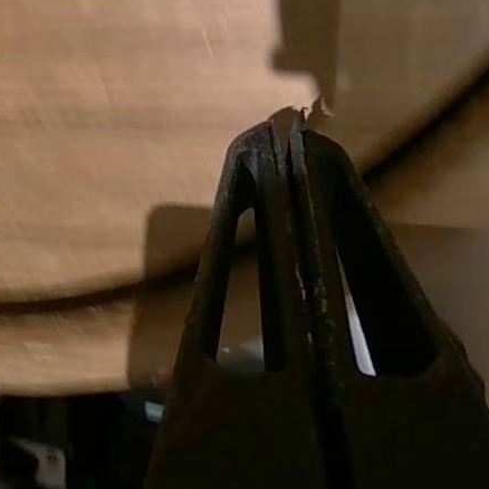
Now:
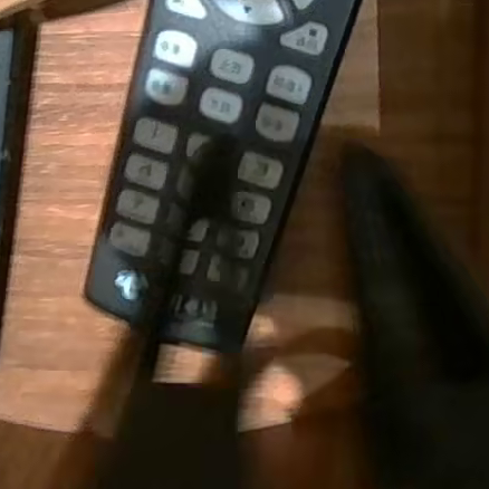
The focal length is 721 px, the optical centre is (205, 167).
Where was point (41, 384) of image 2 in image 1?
hidden
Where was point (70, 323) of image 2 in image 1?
hidden
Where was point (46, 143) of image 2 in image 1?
hidden
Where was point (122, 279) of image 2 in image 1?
hidden
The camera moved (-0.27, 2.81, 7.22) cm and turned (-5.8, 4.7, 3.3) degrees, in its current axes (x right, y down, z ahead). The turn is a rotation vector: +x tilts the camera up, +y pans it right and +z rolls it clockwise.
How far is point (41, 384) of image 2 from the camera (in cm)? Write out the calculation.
Same point in image 1: hidden, so can't triangulate
Estimated depth ≈ 25.0 cm
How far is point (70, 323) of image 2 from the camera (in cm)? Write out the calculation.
Same point in image 1: hidden, so can't triangulate
Estimated depth ≈ 23.6 cm
